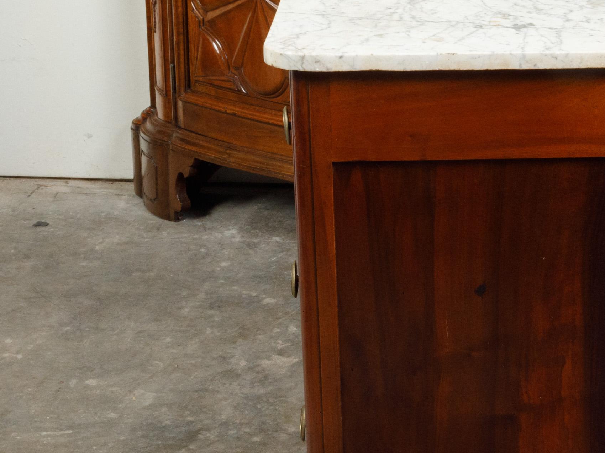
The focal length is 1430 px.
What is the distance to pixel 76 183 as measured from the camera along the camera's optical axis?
399cm

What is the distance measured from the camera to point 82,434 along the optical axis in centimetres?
268

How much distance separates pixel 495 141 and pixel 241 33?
5.70ft

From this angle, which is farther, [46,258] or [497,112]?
[46,258]

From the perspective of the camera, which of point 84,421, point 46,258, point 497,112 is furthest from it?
point 46,258

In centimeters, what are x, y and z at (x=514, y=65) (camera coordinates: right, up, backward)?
(24, 18, -161)

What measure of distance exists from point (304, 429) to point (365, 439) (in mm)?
115

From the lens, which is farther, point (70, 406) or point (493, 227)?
point (70, 406)

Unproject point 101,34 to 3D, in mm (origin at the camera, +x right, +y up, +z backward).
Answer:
(-531, 510, -3887)

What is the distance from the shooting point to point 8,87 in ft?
13.1

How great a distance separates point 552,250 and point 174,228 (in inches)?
78.7

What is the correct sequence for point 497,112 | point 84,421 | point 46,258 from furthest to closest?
point 46,258 > point 84,421 > point 497,112

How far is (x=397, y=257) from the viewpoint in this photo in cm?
177

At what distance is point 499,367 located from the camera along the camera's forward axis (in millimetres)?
1820

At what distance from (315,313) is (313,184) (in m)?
0.17

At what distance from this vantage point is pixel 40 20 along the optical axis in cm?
390

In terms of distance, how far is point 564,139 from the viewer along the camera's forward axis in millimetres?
1678

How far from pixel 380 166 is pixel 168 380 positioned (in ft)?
4.13

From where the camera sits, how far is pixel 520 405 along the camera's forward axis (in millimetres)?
1834

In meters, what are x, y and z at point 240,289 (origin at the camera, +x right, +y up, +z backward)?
(-0.14, -0.14, -3.28)

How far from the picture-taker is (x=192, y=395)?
280cm

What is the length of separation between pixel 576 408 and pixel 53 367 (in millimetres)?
1403

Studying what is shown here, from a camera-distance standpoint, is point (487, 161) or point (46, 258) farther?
point (46, 258)
